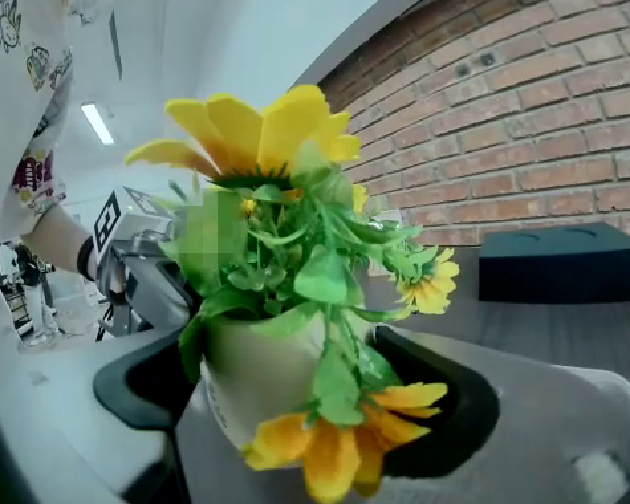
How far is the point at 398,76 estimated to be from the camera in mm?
447

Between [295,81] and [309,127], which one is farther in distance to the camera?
[295,81]

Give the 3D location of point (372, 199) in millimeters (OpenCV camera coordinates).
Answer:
(198, -176, 672)

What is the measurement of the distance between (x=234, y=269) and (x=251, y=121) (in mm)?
54

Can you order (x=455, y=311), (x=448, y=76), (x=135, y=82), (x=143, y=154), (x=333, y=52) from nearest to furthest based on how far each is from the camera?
1. (x=143, y=154)
2. (x=455, y=311)
3. (x=448, y=76)
4. (x=333, y=52)
5. (x=135, y=82)

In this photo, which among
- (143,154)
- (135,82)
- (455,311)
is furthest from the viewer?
(135,82)

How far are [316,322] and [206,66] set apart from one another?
7.875 ft

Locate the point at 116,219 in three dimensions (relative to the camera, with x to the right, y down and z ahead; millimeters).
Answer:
(-184, -27, 133)

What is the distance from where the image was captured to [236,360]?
6.4 centimetres

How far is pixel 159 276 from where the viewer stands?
13.1 centimetres

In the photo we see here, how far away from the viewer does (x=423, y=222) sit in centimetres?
55.6

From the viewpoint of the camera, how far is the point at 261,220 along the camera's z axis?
0.235 ft

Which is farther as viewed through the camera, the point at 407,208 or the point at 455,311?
the point at 407,208

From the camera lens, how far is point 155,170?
2846 millimetres

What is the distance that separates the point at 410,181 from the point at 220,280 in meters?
0.611

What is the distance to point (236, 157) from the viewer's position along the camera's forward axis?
0.063 m

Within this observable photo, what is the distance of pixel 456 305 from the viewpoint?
0.270 metres

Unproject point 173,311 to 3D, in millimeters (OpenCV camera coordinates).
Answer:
(-88, 39, 107)

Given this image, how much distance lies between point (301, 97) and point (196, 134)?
0.038m

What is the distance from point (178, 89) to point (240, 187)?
3.268 metres

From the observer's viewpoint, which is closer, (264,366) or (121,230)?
(264,366)

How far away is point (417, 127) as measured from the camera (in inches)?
18.82

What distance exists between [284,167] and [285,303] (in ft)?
0.163
